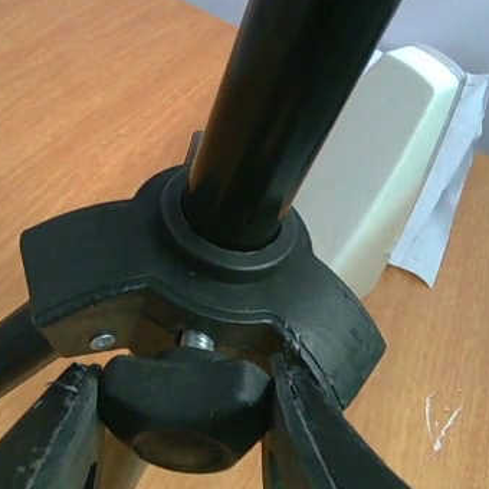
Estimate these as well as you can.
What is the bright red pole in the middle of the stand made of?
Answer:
The pole is black, not red.
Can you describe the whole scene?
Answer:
A black stand with an upright pole and a wide hub fills the middle of the view, above a wood-grain surface. Dark gripper fingers reach in from the bottom on either side of a black knob with a metal screw above it. Behind the stand are a smooth off-white object and some white paper, near a pale wall.
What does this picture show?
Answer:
A close-up of a black tripod-like stand with a central pole, with gripper fingers on either side of a black knob below its hub.
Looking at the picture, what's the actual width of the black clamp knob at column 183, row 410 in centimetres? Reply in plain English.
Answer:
My estimate is 2.3 cm.
